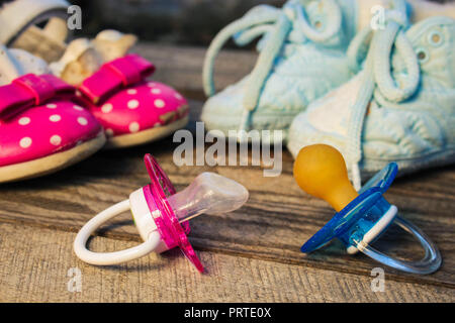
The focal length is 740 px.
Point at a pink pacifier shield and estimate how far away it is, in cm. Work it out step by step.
Position in the image: (167, 212)
Edges: (145, 156), (200, 272)
Size in pixels = √((200 − 145)² + (272 − 156)²) = 128 px
Real size ≈ 4.3 cm
Distance = focal length × real size / size in pixels = 740 × 4.3 / 128 = 24.9 cm
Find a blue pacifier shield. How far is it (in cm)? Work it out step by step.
Position in the image: (354, 210)
Edges: (302, 251), (397, 169)
Size in pixels = √((397 − 302)² + (251 − 169)²) = 125 px
Real size ≈ 4.0 cm
Distance = focal length × real size / size in pixels = 740 × 4.0 / 125 = 23.7 cm
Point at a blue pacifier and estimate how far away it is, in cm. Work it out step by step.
Position in the image: (357, 209)
Edges: (297, 155), (430, 273)
Size in pixels = √((430 − 297)² + (273 − 155)²) = 178 px
Real size ≈ 6.0 cm
Distance = focal length × real size / size in pixels = 740 × 6.0 / 178 = 24.9 cm
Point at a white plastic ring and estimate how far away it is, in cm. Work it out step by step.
Position in the image: (116, 254)
Edges: (74, 240), (160, 241)
Size in pixels = √((160 − 74)² + (241 − 240)²) = 86 px
Real size ≈ 2.8 cm
Distance = focal length × real size / size in pixels = 740 × 2.8 / 86 = 24.1 cm
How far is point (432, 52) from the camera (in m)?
0.316
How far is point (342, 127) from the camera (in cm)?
31.2
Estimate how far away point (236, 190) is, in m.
0.251
